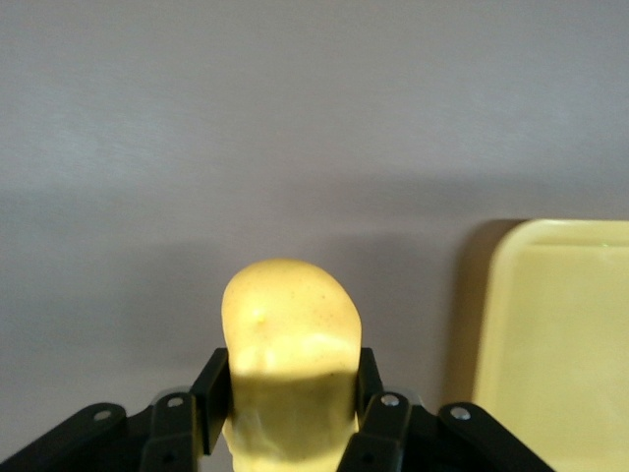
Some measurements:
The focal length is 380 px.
- I'd like the distance from the camera to the tray seen at (565, 344). (Unit: millimeters) Answer in JSON.
- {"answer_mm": 304}
- Determine whether the surface at (607, 281) is located at a distance greater than 700 millimeters from the camera. Answer in JSON.
- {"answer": false}
- depth from camera for the surface at (388, 203)
(Unit: millimeters) Answer in JSON.
- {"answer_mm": 274}
- Depth check: is the potato seen at (290, 329) in front of the surface at (547, 347) from the camera's point of view? Answer in JSON.
- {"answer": true}
- The surface at (143, 228) is how far from the camera in millimeters? Answer in JSON.
- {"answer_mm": 265}
